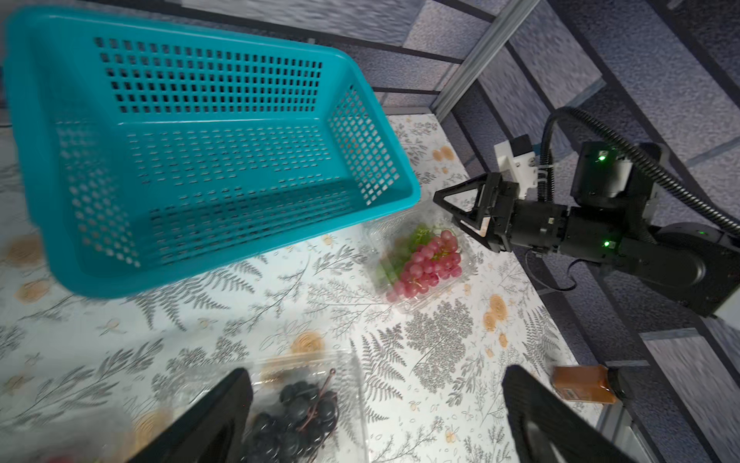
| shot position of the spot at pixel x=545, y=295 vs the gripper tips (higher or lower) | Higher. |
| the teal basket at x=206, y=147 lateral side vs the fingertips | Left. |
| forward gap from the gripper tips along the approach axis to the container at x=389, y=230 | 336 mm. |
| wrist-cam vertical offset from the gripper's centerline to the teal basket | 23 mm up. |
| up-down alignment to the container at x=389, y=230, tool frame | 114 mm down. |
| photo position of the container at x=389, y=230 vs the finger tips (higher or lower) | Higher. |
